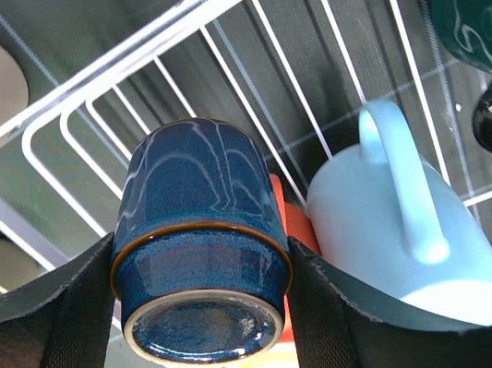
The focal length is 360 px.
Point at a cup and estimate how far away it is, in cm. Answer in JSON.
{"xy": [201, 270], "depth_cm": 10.0}
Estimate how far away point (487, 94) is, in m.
0.18
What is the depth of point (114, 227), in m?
0.29
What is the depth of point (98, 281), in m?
0.11
